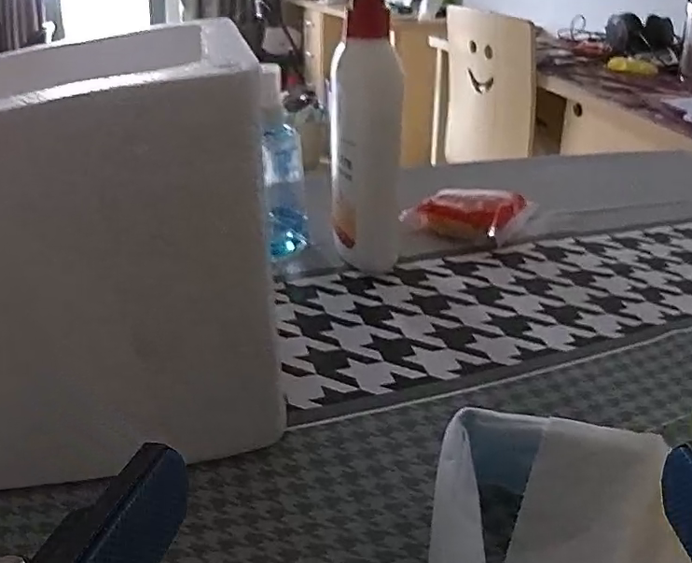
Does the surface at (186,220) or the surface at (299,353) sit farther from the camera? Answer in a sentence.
Out of the surface at (186,220) and the surface at (299,353), the one further from the camera is the surface at (299,353).
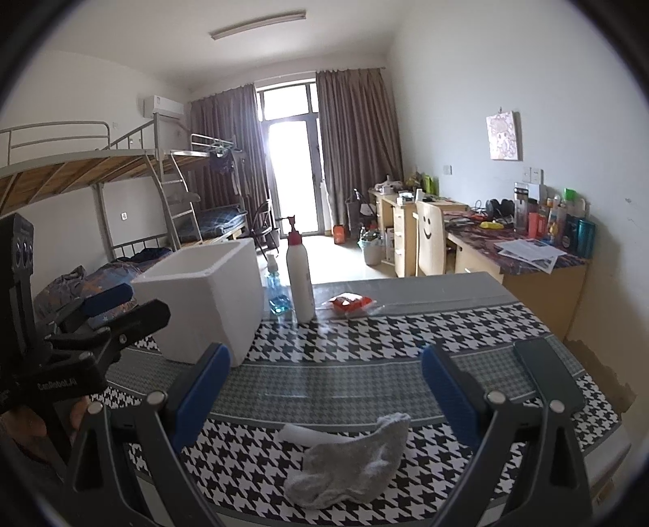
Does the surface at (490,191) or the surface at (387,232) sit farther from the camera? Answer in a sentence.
Out of the surface at (490,191) and the surface at (387,232), the one further from the camera is the surface at (387,232).
